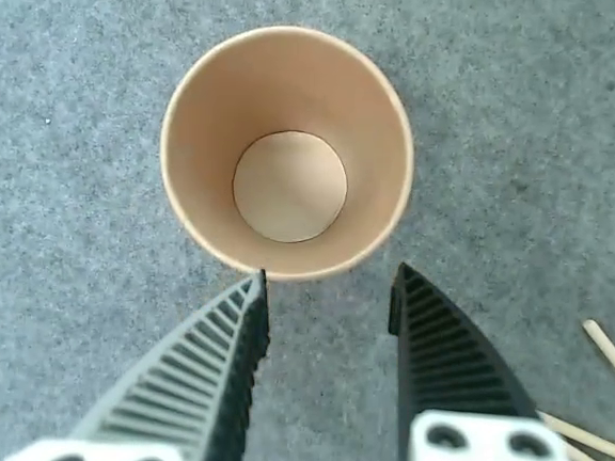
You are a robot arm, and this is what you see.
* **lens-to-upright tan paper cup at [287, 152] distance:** 22.4 centimetres
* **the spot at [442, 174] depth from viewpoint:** 22.8 centimetres
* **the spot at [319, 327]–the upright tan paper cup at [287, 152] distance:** 8.3 centimetres
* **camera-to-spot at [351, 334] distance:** 22.3 centimetres
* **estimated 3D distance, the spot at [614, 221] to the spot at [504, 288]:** 6.3 centimetres
